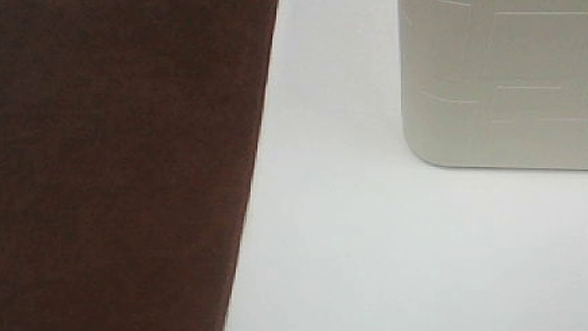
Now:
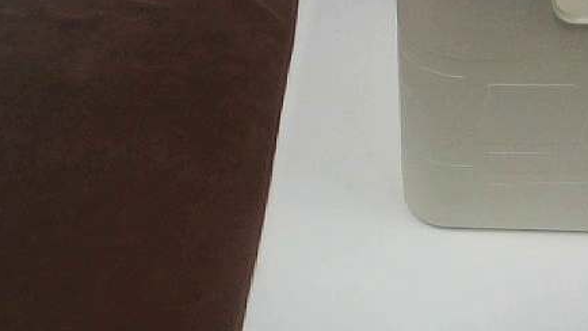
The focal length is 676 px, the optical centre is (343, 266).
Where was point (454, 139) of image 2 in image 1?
[457, 73]
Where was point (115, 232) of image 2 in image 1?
[99, 173]
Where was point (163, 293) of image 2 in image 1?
[151, 239]
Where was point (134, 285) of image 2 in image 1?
[121, 230]
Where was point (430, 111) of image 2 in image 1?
[431, 43]
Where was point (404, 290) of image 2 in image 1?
[402, 235]
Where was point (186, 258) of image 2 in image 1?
[174, 201]
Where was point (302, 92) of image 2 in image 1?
[295, 17]
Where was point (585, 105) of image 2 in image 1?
out of view
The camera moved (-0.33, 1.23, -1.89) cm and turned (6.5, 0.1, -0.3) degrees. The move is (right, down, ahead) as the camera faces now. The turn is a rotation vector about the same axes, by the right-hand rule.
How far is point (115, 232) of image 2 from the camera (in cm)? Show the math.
Same point in image 1: (99, 173)
Lens distortion: small
Corrected for the turn = (99, 173) rotated by (-6.5, -0.1, 0.3) degrees = (100, 249)
Disparity in y = 249 - 232 = 17 px
Pixels from centre = 249 - 266 = -17 px
Depth = (focal length * move down - pixels from centre * move ahead) / disparity = (676 * 1.23 - (-17) * (-1.89)) / 17 = (831.48 - 32.13) / 17 = 799.35 / 17 = 47.0 cm
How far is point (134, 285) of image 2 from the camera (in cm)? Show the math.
Same point in image 1: (121, 230)
Lens distortion: small
Corrected for the turn = (121, 230) rotated by (-6.5, -0.1, 0.3) degrees = (120, 306)
Disparity in y = 306 - 285 = 21 px
Pixels from centre = 306 - 266 = 40 px
Depth = (focal length * move down - pixels from centre * move ahead) / disparity = (676 * 1.23 - 40 * (-1.89)) / 21 = (831.48 - (-75.6)) / 21 = 907.08 / 21 = 43.2 cm
